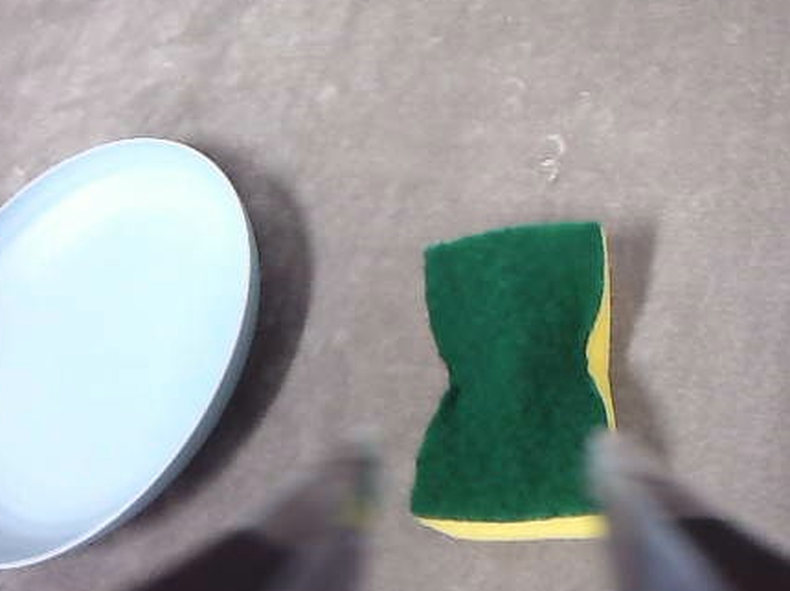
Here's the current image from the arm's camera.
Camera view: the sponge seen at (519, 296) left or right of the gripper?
right

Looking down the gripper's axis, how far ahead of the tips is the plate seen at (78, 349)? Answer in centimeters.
23.7

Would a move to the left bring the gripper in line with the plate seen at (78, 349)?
Yes.

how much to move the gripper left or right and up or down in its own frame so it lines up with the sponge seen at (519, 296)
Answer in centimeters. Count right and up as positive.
1.1, -2.9

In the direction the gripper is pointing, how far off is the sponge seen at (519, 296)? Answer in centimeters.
14.4

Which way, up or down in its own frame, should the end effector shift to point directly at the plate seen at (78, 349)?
down

